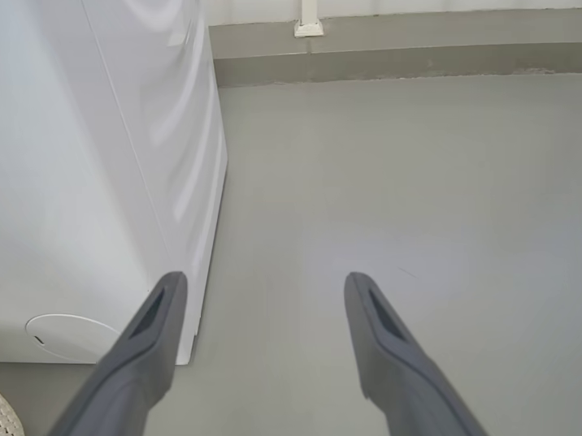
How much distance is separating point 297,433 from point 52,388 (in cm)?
28.7

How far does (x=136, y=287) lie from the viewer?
336 mm

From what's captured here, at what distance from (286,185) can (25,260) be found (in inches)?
17.32

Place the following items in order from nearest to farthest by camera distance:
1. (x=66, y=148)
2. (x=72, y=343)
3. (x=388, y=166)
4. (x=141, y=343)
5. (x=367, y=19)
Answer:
(x=141, y=343) → (x=66, y=148) → (x=72, y=343) → (x=388, y=166) → (x=367, y=19)

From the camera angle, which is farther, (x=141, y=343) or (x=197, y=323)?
(x=197, y=323)

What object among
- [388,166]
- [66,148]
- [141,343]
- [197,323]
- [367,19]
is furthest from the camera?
[367,19]

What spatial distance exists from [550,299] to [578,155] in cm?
33.9

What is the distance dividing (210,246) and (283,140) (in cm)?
30.8

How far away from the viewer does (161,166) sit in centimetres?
35.4

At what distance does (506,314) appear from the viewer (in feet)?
1.64

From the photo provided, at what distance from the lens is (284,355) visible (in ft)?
1.53

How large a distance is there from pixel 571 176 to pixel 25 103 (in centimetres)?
76.2

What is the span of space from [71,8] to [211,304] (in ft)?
1.26

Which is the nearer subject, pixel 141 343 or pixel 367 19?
pixel 141 343

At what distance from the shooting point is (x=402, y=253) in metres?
0.57

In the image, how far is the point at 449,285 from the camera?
531 mm

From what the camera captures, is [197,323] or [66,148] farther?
[197,323]

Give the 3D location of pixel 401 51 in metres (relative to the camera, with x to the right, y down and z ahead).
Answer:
(0.244, -0.368, 0.900)

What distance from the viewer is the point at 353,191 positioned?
669 mm

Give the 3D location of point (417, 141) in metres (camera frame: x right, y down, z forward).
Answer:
(0.232, -0.142, 0.760)

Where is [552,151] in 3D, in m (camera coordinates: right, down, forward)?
(0.452, -0.116, 0.726)

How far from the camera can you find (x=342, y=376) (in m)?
0.45

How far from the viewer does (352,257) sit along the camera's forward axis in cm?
56.6
